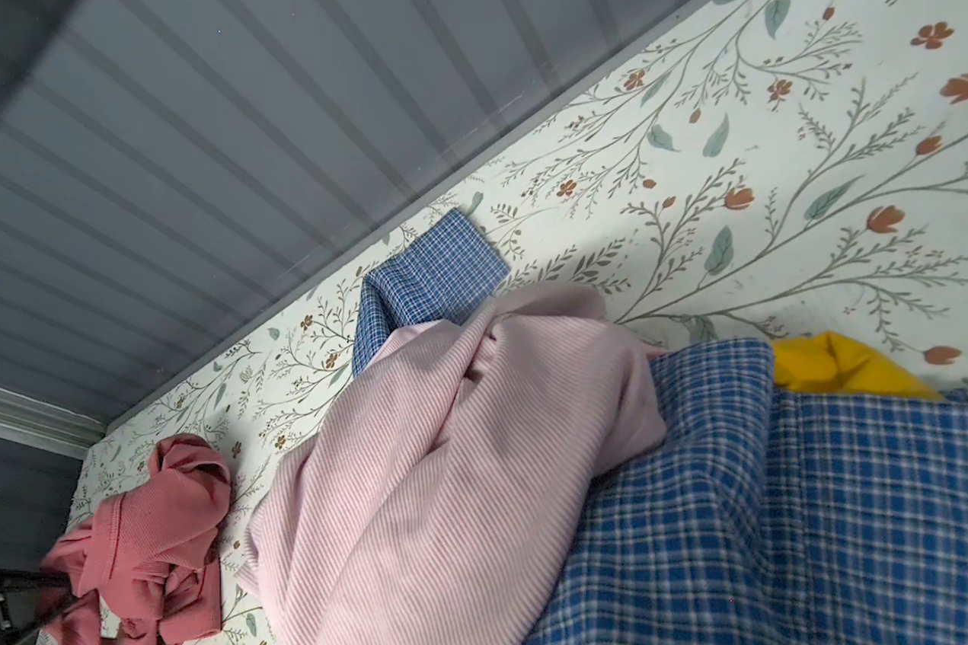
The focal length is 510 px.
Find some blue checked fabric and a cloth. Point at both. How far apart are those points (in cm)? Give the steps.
Blue checked fabric: pixel (436, 282), depth ≈ 43.4 cm
Cloth: pixel (136, 557), depth ≈ 42.7 cm
Gap across the image ≈ 33.0 cm
Depth gap = 43.4 - 42.7 = 0.7 cm
Straight-line distance = sqrt(gap across the image^2 + depth gap^2) = sqrt(33.0^2 + 0.7^2) = 33.0 cm
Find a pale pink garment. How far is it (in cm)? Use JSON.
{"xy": [416, 519], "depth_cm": 17.6}
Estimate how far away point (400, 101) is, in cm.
46.0
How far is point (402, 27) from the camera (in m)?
0.41
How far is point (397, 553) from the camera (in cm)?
17.4
